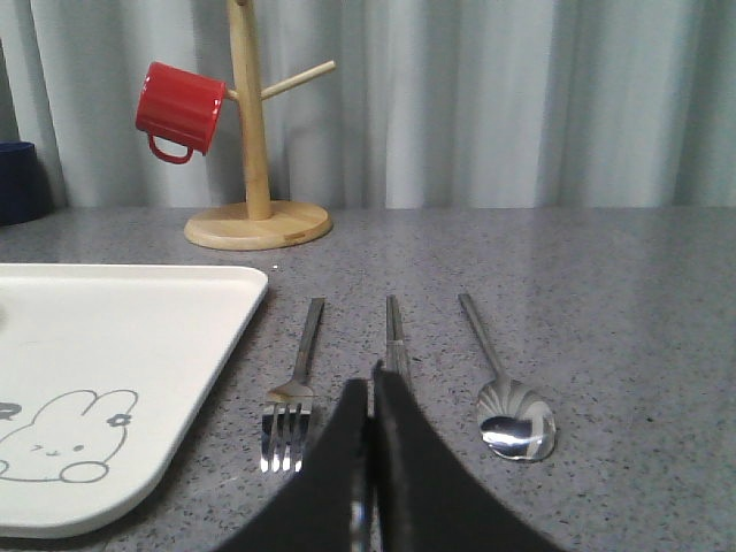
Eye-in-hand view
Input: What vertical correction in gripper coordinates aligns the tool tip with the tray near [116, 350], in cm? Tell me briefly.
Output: Shift 10.3 cm down.
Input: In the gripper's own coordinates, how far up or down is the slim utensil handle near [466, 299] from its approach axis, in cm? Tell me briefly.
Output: It's 10.1 cm down in the gripper's frame.
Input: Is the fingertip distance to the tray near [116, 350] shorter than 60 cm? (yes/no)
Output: Yes.
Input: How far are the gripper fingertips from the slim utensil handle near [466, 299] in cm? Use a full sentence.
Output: The distance separating the slim utensil handle near [466, 299] from the fingertips is 31.0 cm.
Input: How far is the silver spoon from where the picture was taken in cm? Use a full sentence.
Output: Looking through the camera, the silver spoon is about 27.5 cm away.
